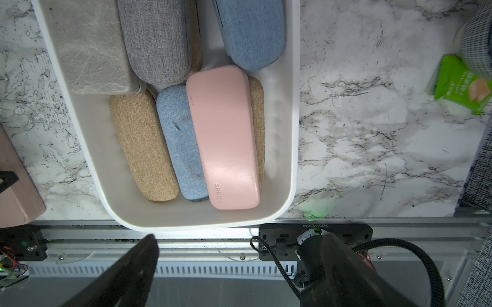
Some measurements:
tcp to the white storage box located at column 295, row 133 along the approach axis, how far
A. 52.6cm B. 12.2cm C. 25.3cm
B.

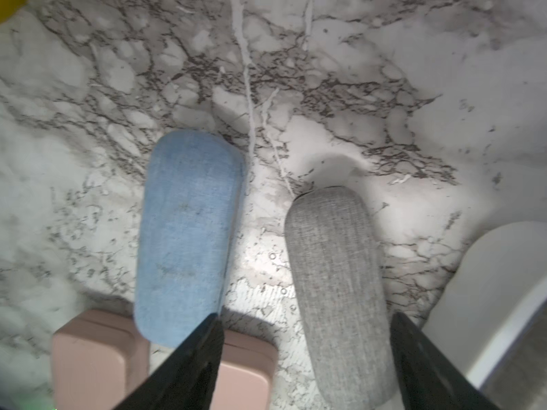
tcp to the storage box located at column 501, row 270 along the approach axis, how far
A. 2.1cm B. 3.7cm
B.

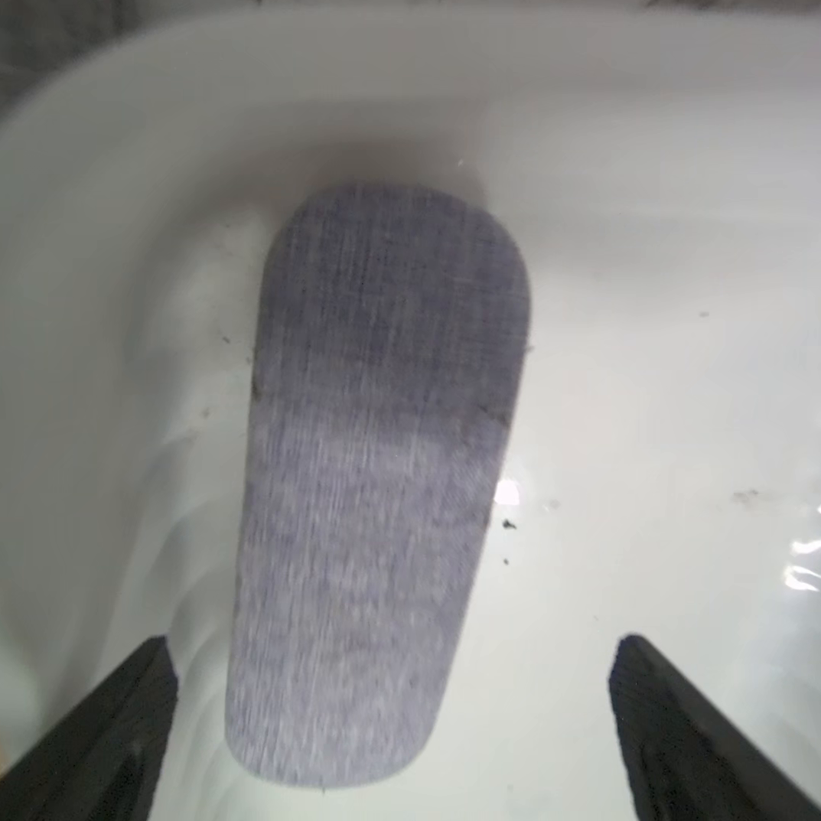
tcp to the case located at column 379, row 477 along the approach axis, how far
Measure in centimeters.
2.5cm.

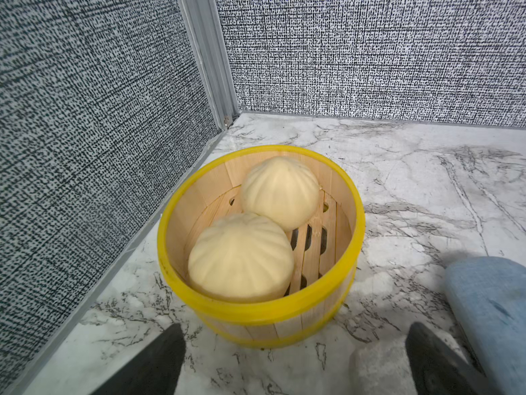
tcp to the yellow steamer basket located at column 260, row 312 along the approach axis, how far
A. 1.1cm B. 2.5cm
B.

